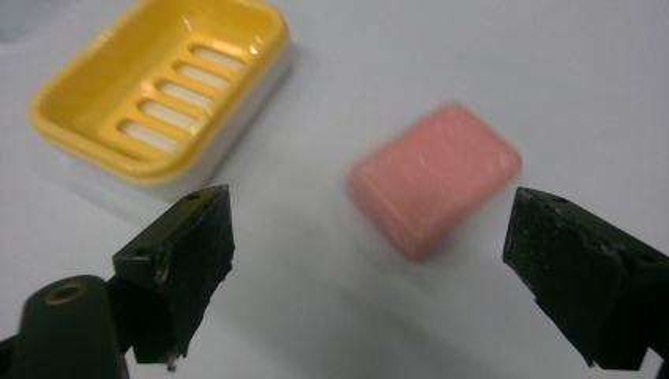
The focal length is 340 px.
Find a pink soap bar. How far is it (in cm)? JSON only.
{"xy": [428, 177], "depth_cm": 16.1}
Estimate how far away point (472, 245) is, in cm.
17.7
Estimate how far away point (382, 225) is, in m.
0.16
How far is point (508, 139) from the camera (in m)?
0.21
